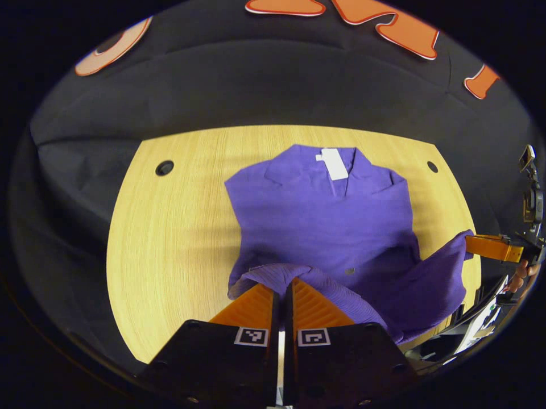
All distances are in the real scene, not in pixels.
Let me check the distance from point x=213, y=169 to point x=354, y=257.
The distance is about 38.9 cm.
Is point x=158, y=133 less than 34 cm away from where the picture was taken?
no
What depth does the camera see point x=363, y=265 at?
About 30.8 cm.
